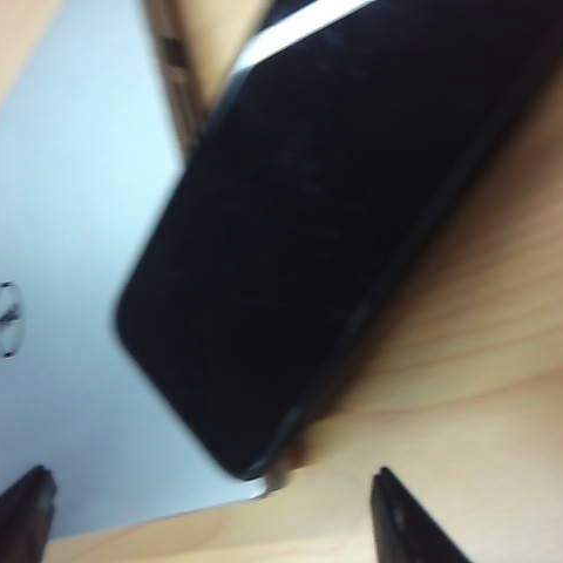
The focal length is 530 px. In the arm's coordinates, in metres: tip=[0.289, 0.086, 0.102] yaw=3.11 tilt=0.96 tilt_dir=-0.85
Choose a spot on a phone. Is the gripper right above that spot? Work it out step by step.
Phone: pixel (330, 199)
Going straight down, the gripper lands at: (411, 437)
Offset right in the picture ≈ -0.012 m
Offset up in the picture ≈ 0.063 m
Picture right, in the arm's axes = (cos(yaw), sin(yaw)) = (cos(3.11), sin(3.11)) = (-1.000, 0.032)
Picture up, in the arm's axes = (-sin(yaw), cos(yaw)) = (-0.032, -1.000)
Move = offset right × picture right + offset up × picture up = -0.012 × (-1.000, 0.032) + 0.063 × (-0.032, -1.000) = (0.010, -0.063) m
Goal = tip + move = (0.289, 0.086) + (0.010, -0.063) = (0.299, 0.023) m
Distance to move = √(0.010² + (-0.063)²) = 0.064 m
Lined up (within 0.02 m)? 0.064 ≥ 0.02, so no
